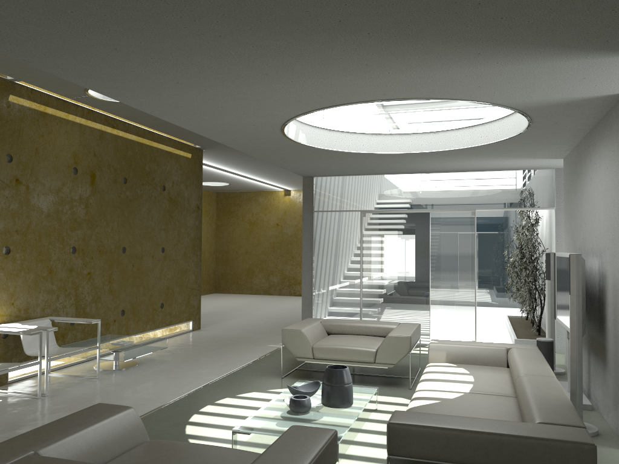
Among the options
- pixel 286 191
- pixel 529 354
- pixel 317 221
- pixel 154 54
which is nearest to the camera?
pixel 154 54

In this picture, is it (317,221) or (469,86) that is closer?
(469,86)

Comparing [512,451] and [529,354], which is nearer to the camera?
[512,451]

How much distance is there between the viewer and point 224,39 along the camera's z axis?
309 cm

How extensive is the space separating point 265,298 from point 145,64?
1273 centimetres

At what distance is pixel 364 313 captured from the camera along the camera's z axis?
8622mm

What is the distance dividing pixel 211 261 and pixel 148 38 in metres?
14.4

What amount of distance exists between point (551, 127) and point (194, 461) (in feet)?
14.7

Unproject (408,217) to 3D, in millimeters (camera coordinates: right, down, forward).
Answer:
(1559, -224, 8457)

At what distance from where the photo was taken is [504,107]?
14.7 ft

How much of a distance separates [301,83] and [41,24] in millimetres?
1717

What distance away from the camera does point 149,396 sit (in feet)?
17.6

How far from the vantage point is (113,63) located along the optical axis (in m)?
3.50

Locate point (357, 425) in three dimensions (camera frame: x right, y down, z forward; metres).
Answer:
(0.41, 1.64, 4.56)

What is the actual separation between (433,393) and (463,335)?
4411mm

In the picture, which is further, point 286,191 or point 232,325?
point 286,191

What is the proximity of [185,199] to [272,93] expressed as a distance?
5.48 metres

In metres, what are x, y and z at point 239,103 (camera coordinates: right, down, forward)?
(-0.59, -1.07, 4.47)

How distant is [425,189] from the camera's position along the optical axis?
8.43 m

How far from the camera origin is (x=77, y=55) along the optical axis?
336cm

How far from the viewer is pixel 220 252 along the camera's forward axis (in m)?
17.4

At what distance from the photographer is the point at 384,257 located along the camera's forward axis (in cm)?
855

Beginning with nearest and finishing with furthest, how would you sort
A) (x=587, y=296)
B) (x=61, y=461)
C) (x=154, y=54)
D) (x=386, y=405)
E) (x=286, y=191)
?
(x=61, y=461) → (x=154, y=54) → (x=386, y=405) → (x=587, y=296) → (x=286, y=191)
